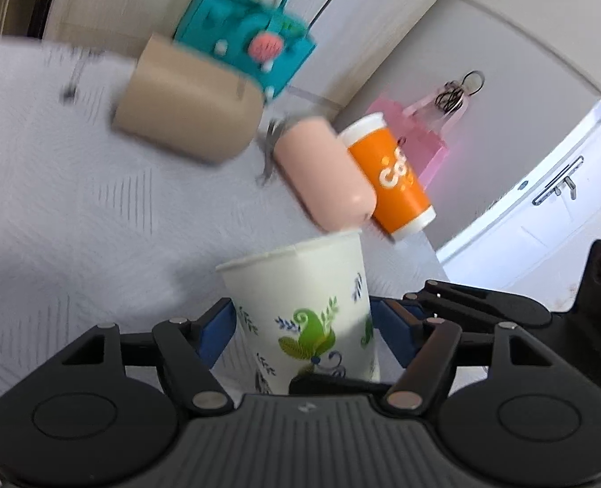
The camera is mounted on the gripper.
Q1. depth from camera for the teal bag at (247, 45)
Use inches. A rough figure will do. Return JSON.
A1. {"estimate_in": 25}

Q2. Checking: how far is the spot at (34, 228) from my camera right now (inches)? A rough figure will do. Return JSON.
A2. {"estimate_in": 6}

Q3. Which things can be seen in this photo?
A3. There are a white cup, a tan cylinder, a pink cylinder, an orange and white cup, a teal object, a pink bag and a black gripper with blue pads.

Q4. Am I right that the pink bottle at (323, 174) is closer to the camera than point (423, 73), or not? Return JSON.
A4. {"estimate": true}

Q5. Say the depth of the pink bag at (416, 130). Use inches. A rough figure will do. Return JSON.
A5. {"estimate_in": 35}

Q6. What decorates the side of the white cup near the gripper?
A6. It has a printed design of green leaves and small plant sprigs.

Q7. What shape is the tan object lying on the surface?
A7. The tan object is roughly a cylinder.

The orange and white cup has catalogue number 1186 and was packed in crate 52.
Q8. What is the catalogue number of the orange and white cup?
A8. 1186

